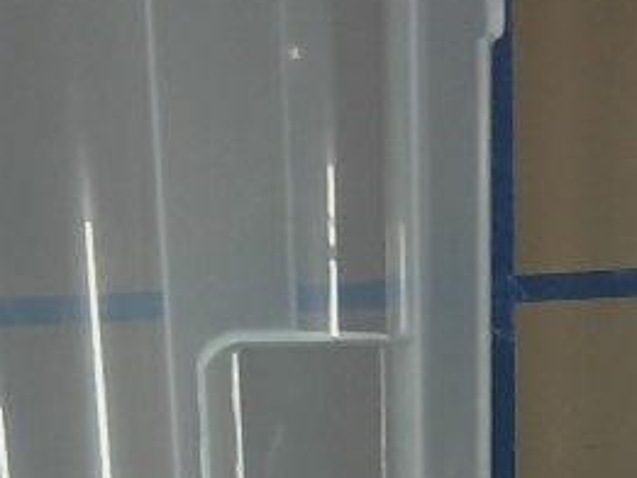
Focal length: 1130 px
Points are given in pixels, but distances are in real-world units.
Please give distance of the spot at pixel (3, 269) from the spot at pixel (184, 108). Tell me briefly. Straight line: 8.4 cm.
Measure the straight-line distance from the spot at pixel (40, 259) to the spot at pixel (469, 3). Tell me briefly. They're about 23.9 cm apart.
Estimate how far the spot at pixel (252, 191) lies from the spot at pixel (577, 313) in the physical scene. Tell me briefly. About 12.3 cm apart.
How far away from the viewer does the spot at pixel (252, 191) sit? Tell me briefly. I'd say 39.3 cm.
Determine whether the spot at pixel (577, 313) or the spot at pixel (469, 3) is closer to the camera. Tell me briefly. Going with the spot at pixel (469, 3).
Camera-to-spot at pixel (184, 108) range? Tell me briefly. 39.0 cm.
